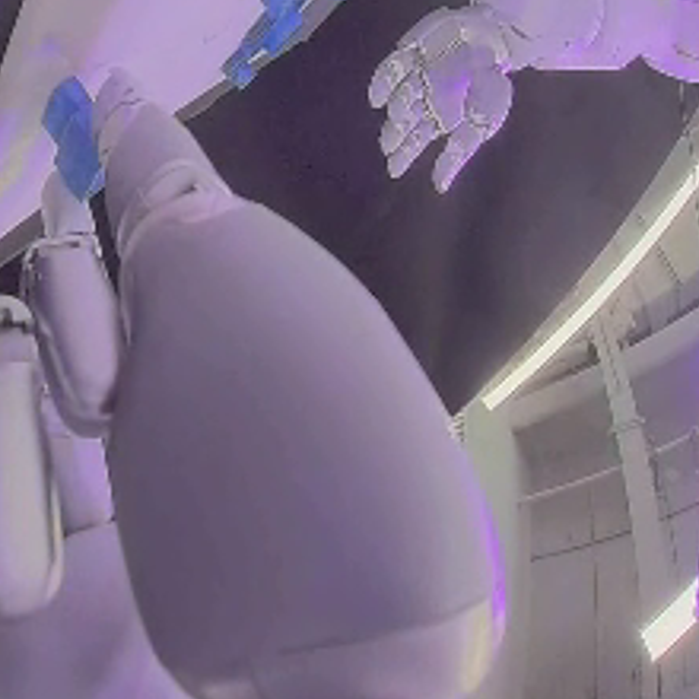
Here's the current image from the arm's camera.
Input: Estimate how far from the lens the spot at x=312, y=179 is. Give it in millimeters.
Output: 1043 mm
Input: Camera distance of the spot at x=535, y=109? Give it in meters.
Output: 1.109 m
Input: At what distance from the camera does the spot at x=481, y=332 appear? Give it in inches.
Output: 54.2 in
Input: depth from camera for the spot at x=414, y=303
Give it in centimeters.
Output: 127.5 cm
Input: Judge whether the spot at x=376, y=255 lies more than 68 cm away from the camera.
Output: yes
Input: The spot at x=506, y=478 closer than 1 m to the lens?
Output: no
